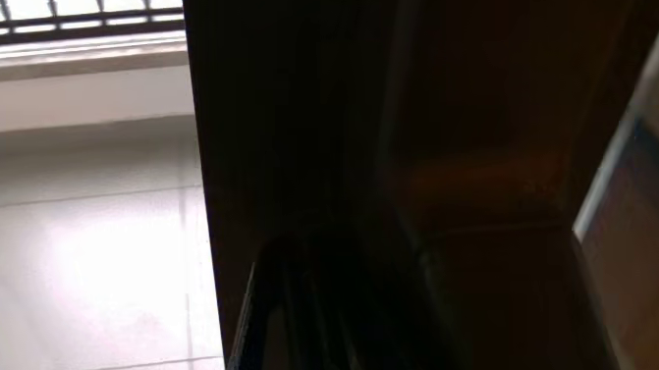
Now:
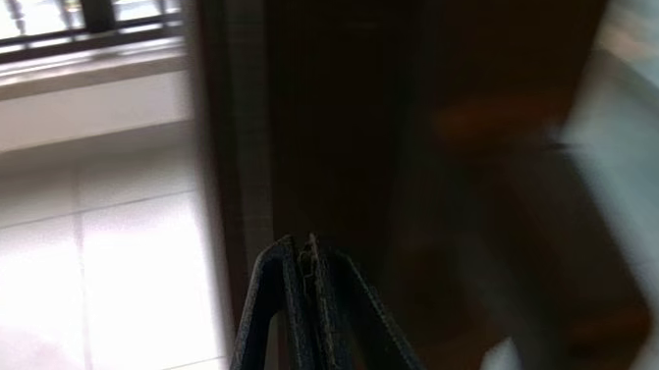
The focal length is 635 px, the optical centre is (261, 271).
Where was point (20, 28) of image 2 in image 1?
[145, 1]
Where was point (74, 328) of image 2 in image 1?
[176, 300]
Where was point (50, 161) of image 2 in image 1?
[159, 134]
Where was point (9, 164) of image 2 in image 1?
[119, 134]
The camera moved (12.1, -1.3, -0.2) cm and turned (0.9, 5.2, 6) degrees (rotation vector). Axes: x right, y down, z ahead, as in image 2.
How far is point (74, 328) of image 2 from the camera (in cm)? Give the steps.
Match in image 1: (176, 300)
Lens distortion: small
Without the rotation = (176, 300) rotated by (-0.9, -5.2, -6) degrees = (121, 322)
Shift in x = 121 − 74 = 47 px
Pixels from centre = 121 − 261 = -140 px
Depth = (focal length × move right − pixels from centre × move ahead) / shift = (635 × 12.1 − (-140) × (-0.2)) / 47 = (7683.5 − 28) / 47 = 7655.5 / 47 = 162.9 cm
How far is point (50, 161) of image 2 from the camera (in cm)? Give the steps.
Match in image 1: (159, 134)
Lens distortion: small
Without the rotation = (159, 134) rotated by (-0.9, -5.2, -6) degrees = (86, 156)
Shift in x = 86 − 50 = 36 px
Pixels from centre = 86 − 261 = -175 px
Depth = (focal length × move right − pixels from centre × move ahead) / shift = (635 × 12.1 − (-175) × (-0.2)) / 36 = (7683.5 − 35) / 36 = 7648.5 / 36 = 212.5 cm
